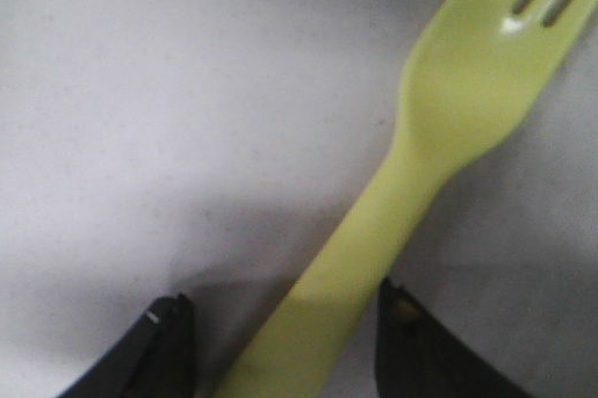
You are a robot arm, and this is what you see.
Determine how far the end effector tips are from the fork.
Answer:
about 7.0 centimeters
